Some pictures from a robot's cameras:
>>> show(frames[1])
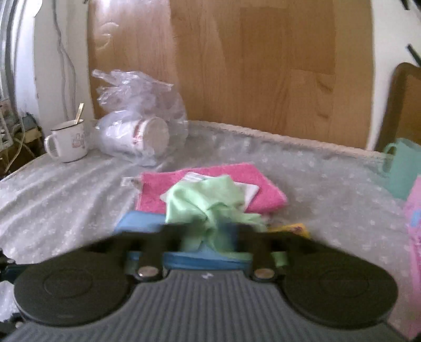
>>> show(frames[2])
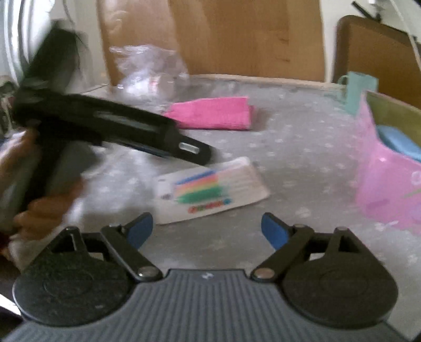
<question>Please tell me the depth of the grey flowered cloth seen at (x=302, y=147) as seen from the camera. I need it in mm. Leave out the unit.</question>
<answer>225</answer>
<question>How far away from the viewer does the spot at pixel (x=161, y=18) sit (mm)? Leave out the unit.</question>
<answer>412</answer>
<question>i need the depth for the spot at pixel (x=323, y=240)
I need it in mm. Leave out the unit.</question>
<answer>73</answer>
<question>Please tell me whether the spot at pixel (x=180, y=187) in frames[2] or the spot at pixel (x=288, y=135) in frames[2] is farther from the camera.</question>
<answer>spot at pixel (x=288, y=135) in frames[2]</answer>
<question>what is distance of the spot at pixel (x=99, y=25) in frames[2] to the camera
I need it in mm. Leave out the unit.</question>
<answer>464</answer>
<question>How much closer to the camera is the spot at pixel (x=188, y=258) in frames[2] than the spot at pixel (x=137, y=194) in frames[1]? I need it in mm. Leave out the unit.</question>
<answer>128</answer>
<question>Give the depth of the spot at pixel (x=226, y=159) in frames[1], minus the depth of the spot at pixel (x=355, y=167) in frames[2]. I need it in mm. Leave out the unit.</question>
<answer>184</answer>
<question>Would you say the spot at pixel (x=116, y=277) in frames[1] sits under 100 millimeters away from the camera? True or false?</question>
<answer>True</answer>
